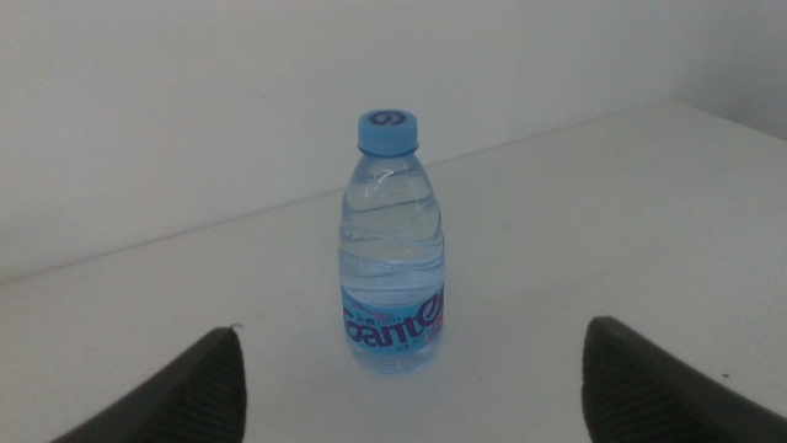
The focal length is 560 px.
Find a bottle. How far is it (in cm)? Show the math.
Position in the image: (390, 244)
Endpoints: (338, 241), (443, 241)
Span in the image = 443 - 338 = 105 px
True span ≈ 6.0 cm
Distance = focal length × true span / span in the image = 560 × 6.0 / 105 = 32.0 cm
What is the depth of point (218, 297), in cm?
43.4
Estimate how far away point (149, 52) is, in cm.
42.3
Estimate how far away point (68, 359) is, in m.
0.382
